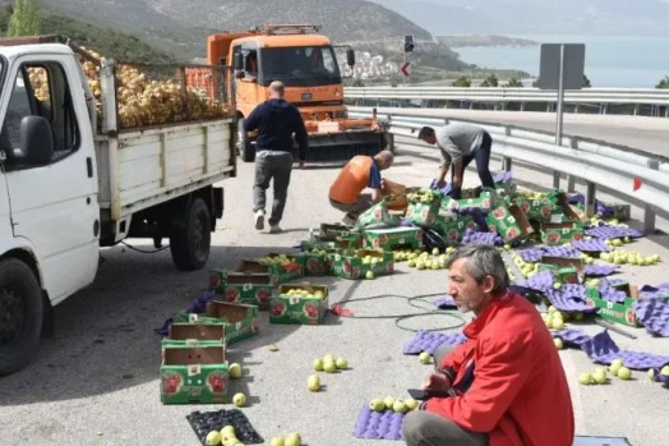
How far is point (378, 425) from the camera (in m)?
5.949
